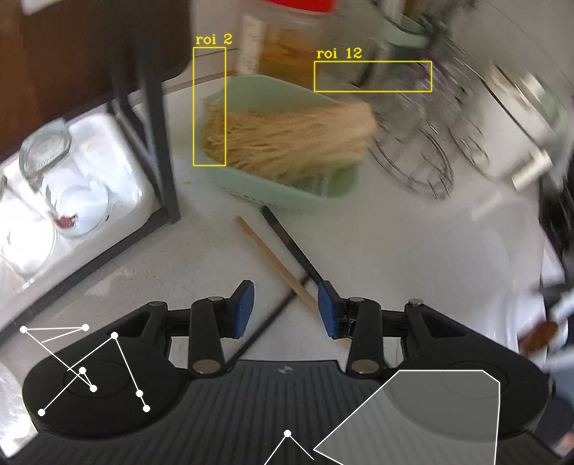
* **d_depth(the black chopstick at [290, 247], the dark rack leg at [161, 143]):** 95mm
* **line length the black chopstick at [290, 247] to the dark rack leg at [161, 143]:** 139mm
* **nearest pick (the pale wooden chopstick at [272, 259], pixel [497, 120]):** the pale wooden chopstick at [272, 259]
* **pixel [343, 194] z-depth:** 202mm
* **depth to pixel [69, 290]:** 165mm
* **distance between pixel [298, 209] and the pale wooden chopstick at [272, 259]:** 47mm
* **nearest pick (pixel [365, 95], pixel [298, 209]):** pixel [298, 209]
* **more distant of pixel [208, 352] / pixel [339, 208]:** pixel [339, 208]
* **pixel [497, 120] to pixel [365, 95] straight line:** 250mm
